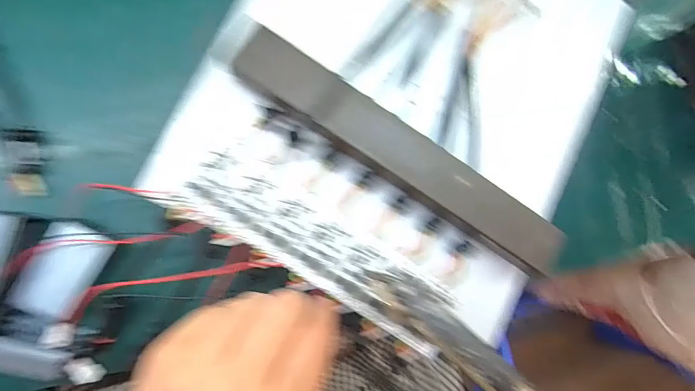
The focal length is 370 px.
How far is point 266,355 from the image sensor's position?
5.55 inches

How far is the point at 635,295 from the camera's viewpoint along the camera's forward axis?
533mm

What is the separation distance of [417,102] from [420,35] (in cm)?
4.0

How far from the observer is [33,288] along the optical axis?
7.82 inches

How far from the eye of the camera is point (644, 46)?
0.298 meters

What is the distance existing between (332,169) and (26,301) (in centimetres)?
18.0

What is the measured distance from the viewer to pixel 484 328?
0.220m

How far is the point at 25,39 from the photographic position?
217 millimetres

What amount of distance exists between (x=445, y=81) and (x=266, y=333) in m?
0.175

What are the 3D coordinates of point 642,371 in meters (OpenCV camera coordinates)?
(0.677, 0.404, 0.842)

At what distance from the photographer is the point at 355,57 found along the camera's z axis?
0.701ft

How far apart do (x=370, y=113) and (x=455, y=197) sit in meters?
0.066

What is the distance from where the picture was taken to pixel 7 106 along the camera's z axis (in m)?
0.222

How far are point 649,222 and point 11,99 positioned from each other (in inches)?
17.44

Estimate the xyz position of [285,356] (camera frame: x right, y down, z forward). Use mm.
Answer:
(-25, 64, 145)

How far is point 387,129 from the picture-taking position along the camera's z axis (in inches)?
7.88

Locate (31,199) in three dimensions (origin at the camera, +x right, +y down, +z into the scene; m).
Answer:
(-0.181, 0.002, 0.210)

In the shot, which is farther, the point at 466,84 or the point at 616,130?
the point at 616,130

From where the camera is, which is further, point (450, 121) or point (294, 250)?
point (450, 121)

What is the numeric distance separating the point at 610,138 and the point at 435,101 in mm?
157

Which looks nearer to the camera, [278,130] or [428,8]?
[278,130]
